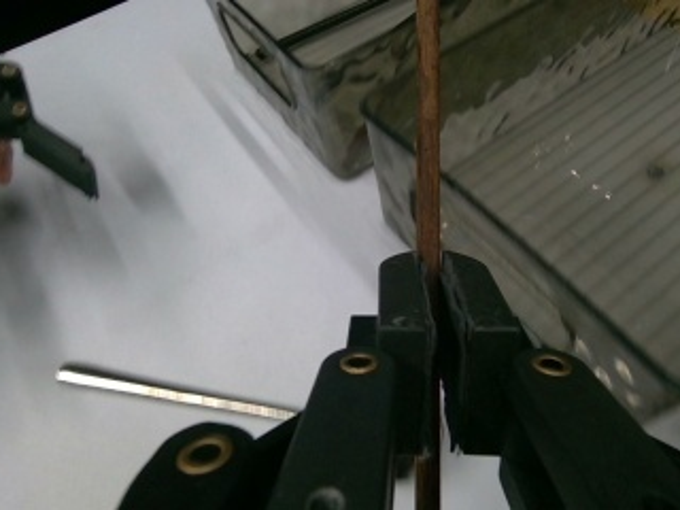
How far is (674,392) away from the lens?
0.113 m

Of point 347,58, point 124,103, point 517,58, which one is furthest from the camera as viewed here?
point 124,103

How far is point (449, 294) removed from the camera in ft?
0.282

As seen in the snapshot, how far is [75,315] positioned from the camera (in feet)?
0.832

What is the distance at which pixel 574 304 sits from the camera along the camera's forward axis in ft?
0.424

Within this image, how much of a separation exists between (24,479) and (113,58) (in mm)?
305

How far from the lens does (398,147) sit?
17.2cm

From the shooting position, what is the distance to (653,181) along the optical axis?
0.228 m

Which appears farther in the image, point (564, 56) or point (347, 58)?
point (564, 56)

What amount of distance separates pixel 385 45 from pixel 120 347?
19.3 centimetres

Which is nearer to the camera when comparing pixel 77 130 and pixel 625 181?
pixel 625 181

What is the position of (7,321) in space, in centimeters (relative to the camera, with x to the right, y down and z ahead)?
(-17.5, 3.6, 26.0)

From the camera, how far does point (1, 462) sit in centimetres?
21.9

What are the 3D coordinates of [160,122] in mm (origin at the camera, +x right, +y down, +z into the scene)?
(-121, -91, 326)

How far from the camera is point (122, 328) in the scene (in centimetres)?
24.3

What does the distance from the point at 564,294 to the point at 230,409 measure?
5.87 inches

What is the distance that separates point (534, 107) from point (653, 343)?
151mm
